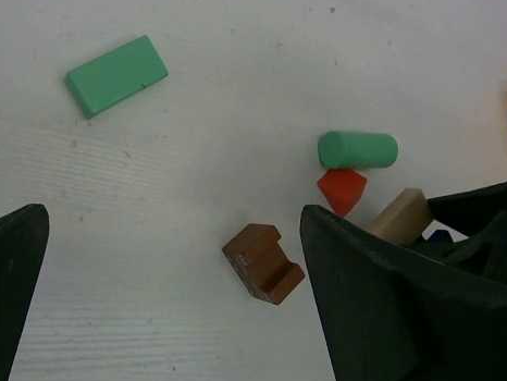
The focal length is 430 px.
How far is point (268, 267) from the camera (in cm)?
28.3
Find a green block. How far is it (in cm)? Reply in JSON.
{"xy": [103, 82], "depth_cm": 25.7}
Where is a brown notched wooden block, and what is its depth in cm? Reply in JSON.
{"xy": [254, 253], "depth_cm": 27.6}
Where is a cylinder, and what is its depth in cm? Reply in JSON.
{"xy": [343, 149], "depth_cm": 31.9}
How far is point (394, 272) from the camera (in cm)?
8.4
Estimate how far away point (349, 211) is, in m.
0.35
